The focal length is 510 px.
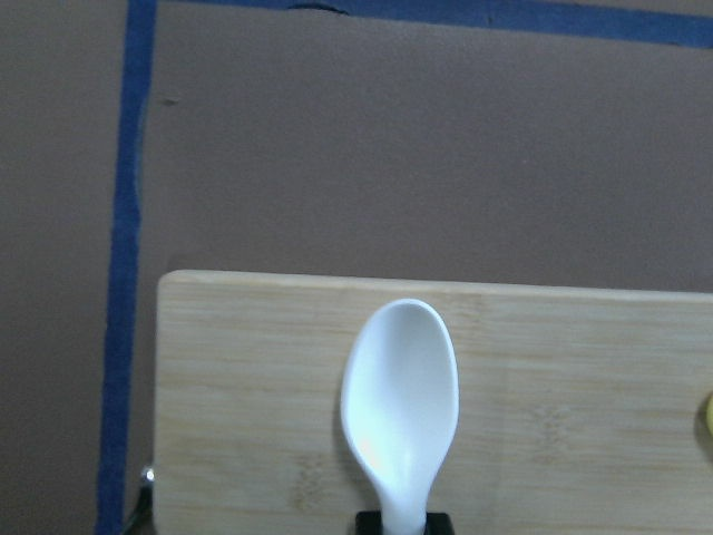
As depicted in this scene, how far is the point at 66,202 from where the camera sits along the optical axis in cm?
17.1

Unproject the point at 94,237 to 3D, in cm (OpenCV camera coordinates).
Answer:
(-8.8, -0.9, 17.2)

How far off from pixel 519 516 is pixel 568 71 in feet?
0.469

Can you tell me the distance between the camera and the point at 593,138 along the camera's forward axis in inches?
6.66

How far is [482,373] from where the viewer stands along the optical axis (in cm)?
15.8

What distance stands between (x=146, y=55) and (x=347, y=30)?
2.61 inches

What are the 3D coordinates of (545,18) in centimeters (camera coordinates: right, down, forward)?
(6.1, -8.0, 16.7)

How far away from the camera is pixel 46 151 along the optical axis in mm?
171

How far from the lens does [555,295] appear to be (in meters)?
0.158

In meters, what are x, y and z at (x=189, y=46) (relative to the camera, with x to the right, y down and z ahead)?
(-0.055, -0.072, 0.168)

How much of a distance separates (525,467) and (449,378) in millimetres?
39

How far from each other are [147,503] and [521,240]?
14.9 centimetres

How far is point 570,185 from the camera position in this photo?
0.170 m

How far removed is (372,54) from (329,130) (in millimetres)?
29

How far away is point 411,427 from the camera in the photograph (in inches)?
5.91

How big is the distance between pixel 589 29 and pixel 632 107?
0.095 feet

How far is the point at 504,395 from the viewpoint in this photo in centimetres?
15.8

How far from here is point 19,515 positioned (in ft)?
0.580
